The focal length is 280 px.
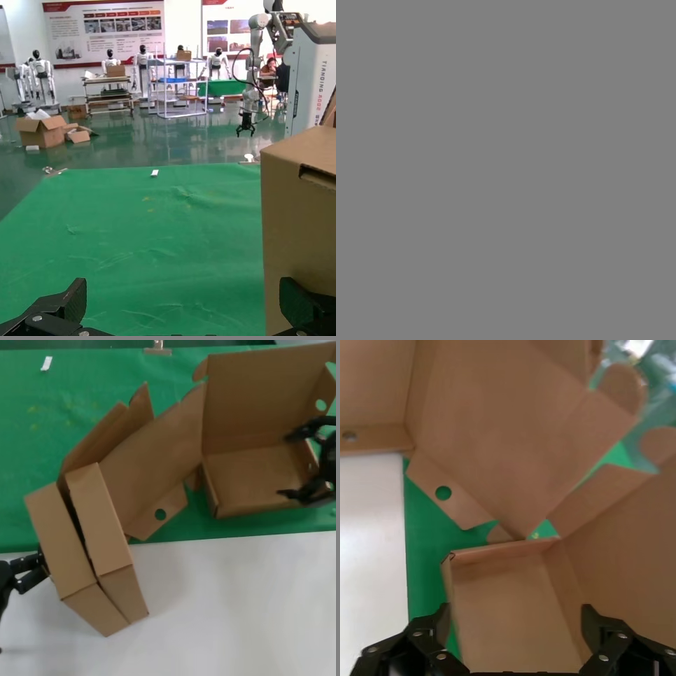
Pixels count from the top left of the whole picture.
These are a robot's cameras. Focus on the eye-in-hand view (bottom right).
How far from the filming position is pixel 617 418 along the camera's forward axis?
0.809 feet

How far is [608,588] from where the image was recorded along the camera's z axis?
0.349 metres

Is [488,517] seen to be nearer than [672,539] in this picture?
No

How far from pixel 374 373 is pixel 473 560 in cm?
28.0

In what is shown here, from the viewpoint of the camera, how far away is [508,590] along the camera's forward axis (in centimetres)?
39.8

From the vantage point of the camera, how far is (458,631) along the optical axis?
33.3 centimetres

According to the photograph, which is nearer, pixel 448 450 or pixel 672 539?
pixel 672 539

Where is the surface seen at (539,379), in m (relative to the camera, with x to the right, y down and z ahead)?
(0.031, -0.126, 0.268)

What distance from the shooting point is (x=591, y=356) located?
0.238m

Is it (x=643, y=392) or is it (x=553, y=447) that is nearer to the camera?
(x=643, y=392)

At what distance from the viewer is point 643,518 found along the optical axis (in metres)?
0.303

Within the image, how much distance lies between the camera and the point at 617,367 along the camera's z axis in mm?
225

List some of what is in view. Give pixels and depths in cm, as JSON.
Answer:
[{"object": "paper box", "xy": [506, 599], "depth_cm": 38.9}]

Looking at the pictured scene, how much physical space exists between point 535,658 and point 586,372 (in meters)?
0.347

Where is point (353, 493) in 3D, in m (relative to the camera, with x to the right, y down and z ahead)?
(-0.206, -0.019, 0.364)

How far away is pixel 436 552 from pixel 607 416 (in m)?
0.271

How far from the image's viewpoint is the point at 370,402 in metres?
0.386

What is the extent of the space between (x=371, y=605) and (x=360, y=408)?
269 millimetres
